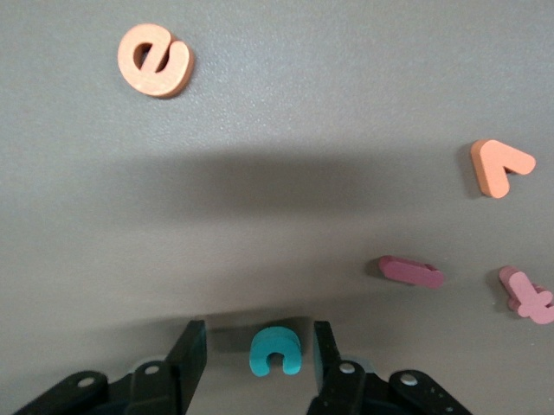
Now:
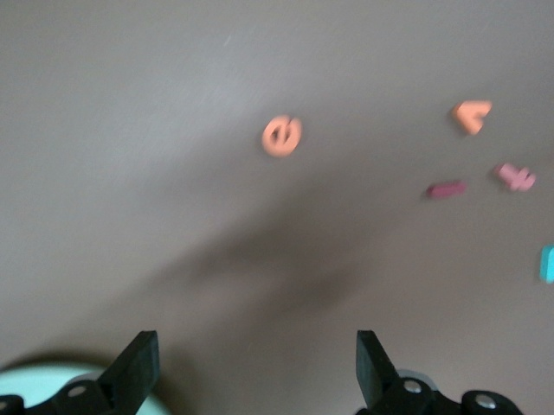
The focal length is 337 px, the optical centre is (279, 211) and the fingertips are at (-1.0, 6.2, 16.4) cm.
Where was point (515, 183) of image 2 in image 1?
[526, 307]
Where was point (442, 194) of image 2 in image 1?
[401, 276]
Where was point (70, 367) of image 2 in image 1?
out of view
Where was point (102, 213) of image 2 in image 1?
out of view
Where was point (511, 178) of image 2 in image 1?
[521, 296]
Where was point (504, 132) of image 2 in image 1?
[539, 219]
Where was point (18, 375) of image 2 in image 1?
out of view
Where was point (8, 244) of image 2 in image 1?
out of view
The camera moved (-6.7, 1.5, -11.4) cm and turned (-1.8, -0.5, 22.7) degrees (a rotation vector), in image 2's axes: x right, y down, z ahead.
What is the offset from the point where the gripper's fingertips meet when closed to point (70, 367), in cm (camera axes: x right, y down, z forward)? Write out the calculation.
Same point in image 1: out of view, so can't triangulate
Estimated depth ≈ 25.1 cm
Right of the camera ≈ -15.8 cm
Down from the camera ≈ 11.8 cm
From the fingertips = (right, down, depth) - fingertips = (-15.8, 11.8, 25.1) - (-1.0, 6.2, 16.4) = (-14.8, 5.6, 8.7) cm
Would the fingertips close on that exact spot? no
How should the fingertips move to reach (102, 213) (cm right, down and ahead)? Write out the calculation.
Same point in image 1: out of view, so can't triangulate
Estimated depth ≈ 23.9 cm
Right of the camera ≈ -12.7 cm
Down from the camera ≈ 0.1 cm
From the fingertips = (right, down, depth) - fingertips = (-12.7, 0.1, 23.9) - (-1.0, 6.2, 16.4) = (-11.7, -6.1, 7.5) cm
Would the fingertips close on that exact spot? no
